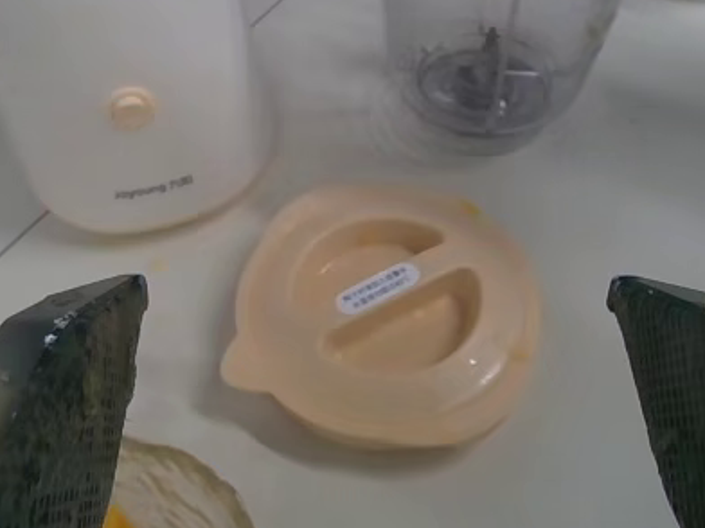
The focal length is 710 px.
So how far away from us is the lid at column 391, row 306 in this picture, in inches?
The camera is 11.3 inches from the lid at column 391, row 306.
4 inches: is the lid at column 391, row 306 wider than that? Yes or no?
Yes
